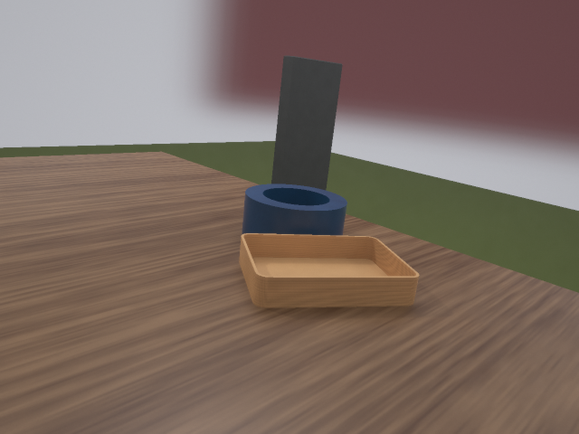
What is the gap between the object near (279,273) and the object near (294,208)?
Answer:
Approx. 0.011 metres
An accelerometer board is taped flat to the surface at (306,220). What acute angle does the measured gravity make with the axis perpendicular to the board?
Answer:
Approx. 90°
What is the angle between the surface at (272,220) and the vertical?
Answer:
Approx. 0°
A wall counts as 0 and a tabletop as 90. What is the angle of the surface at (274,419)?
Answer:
Approx. 90°
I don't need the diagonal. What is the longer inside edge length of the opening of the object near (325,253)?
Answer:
Approx. 0.137 metres
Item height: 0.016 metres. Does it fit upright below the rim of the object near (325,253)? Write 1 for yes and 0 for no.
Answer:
1
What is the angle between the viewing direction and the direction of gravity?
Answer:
Approx. 74°
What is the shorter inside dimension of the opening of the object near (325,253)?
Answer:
Approx. 0.098 metres
